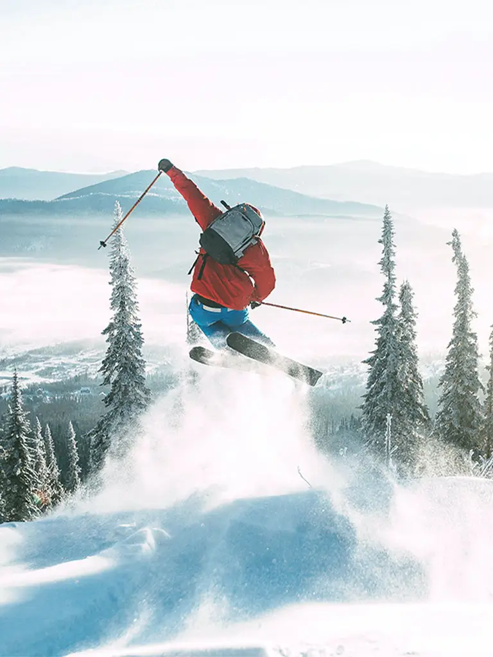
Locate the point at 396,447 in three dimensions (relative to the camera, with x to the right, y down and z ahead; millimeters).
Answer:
(6556, 5208, 23922)

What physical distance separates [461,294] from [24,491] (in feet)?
80.6

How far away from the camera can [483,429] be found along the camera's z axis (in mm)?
28328

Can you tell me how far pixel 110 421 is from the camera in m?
24.3

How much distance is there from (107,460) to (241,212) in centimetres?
1785

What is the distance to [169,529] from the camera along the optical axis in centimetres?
812

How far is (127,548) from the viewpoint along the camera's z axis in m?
7.51

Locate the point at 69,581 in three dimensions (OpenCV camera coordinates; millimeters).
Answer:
(-2133, 3055, 6598)

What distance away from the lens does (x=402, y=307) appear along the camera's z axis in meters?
26.2

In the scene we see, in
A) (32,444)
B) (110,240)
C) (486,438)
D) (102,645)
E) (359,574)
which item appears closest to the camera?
(102,645)

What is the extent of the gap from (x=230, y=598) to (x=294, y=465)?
507cm

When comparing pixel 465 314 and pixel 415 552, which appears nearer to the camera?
pixel 415 552

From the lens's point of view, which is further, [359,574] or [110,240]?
[110,240]

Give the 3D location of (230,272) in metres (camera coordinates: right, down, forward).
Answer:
(-0.26, -0.95, 9.20)

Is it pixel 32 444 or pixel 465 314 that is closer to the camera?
pixel 465 314

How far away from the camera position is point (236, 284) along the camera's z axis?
30.3ft

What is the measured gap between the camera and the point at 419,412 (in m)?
25.1

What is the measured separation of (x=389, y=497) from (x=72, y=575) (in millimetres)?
4956

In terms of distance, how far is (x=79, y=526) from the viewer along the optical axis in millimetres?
9305

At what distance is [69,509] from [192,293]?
5104 mm

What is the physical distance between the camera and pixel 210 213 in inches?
369

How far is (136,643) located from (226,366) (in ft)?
20.0

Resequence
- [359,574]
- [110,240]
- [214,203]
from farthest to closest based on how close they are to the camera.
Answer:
[110,240]
[214,203]
[359,574]
